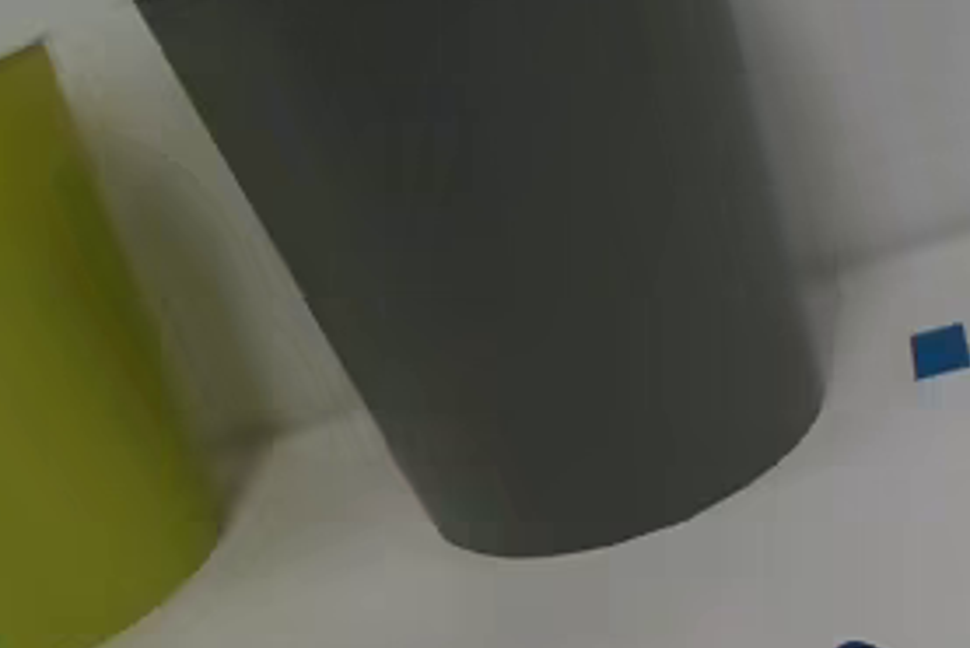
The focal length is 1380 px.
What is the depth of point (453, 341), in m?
0.444
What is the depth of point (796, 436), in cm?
47.1
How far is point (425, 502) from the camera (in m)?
0.513
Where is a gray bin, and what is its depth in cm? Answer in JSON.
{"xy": [520, 152], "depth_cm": 41.4}
